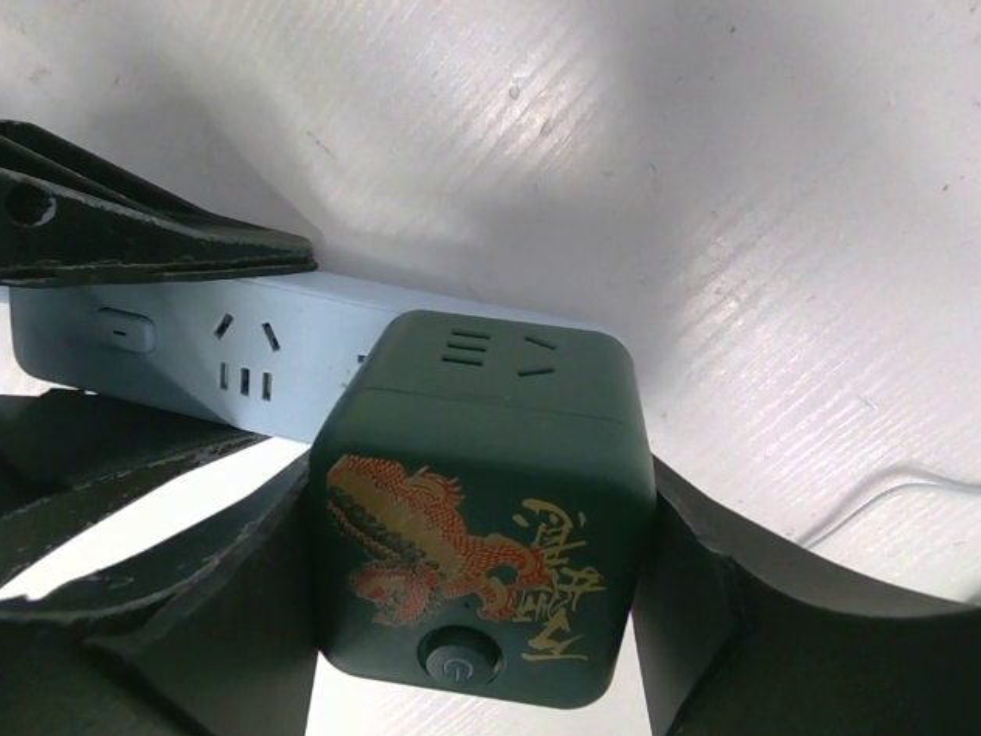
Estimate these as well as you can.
Imagine showing someone this image flipped left-to-right; which object would they see farther right, the dark green socket cube at [483, 492] or the pale blue power strip?
The pale blue power strip
Scanning this photo from top to bottom, which do you reach first, the pale blue power strip or the dark green socket cube at [483, 492]?
The pale blue power strip
If you trim the photo inward from its right edge, which gets cut off first, the pale blue power strip or the dark green socket cube at [483, 492]?
The dark green socket cube
Suppose the wrist-camera picture is spun 180 degrees. Of the pale blue power strip or the dark green socket cube at [483, 492], which ends up closer to the image's bottom?
The pale blue power strip
